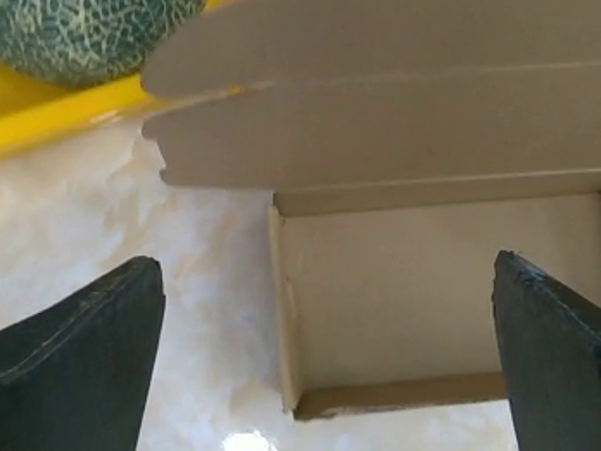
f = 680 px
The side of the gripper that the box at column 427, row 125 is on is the right.
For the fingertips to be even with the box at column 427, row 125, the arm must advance 0.093 m.
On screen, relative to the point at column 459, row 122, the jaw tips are lower.
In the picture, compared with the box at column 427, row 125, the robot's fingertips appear lower.
